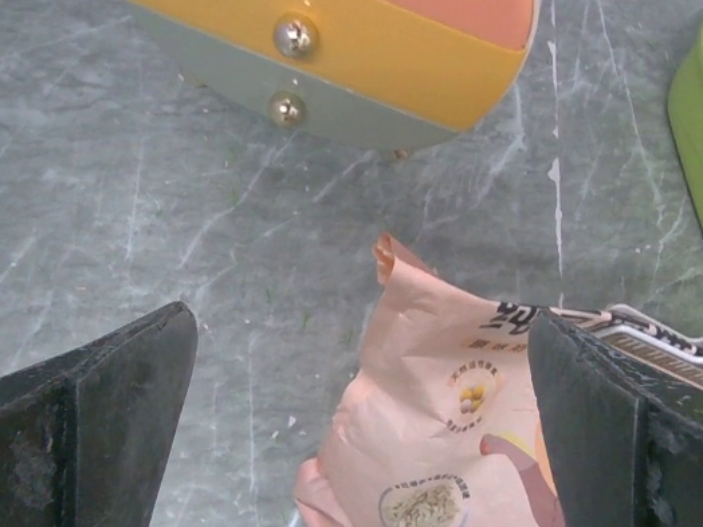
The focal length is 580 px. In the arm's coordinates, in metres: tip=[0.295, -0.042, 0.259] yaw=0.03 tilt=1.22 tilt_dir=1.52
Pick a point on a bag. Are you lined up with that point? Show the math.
Bag: at (427, 476)
Spot straight below the gripper: (292, 389)
Gap right in the image ~ 0.066 m
Gap up in the image ~ -0.049 m
Image right, in the arm's axes = (cos(yaw), sin(yaw)) = (cos(0.03), sin(0.03)) = (1.000, 0.030)
Image up, in the arm's axes = (-sin(yaw), cos(yaw)) = (-0.030, 1.000)
Move = gap right * image right + gap up * image up = 0.066 * (1.000, 0.030) + (-0.049) * (-0.030, 1.000) = (0.067, -0.047) m
Goal = tip + move = (0.295, -0.042) + (0.067, -0.047) = (0.362, -0.089) m
Distance to move = sqrt(0.067**2 + (-0.047)**2) = 0.082 m
Lined up (within 0.02 m)? 0.082 >= 0.02, so no
